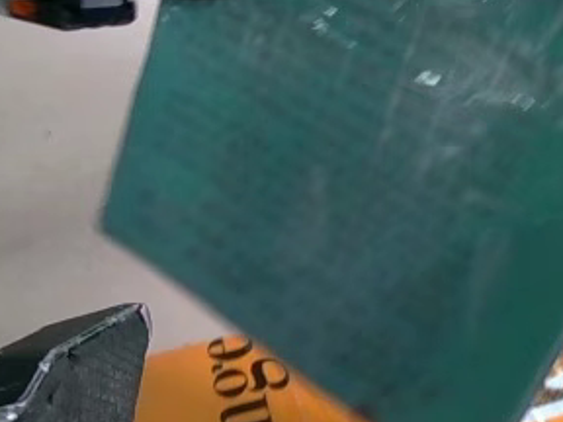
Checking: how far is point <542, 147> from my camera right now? ~20.2cm
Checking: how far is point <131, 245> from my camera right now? ~29.8cm
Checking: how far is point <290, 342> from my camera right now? ~26.1cm
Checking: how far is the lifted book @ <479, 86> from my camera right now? ~20.9cm
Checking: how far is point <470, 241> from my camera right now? ~21.9cm
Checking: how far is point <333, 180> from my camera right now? ~24.2cm
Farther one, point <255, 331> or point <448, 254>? Point <255, 331>
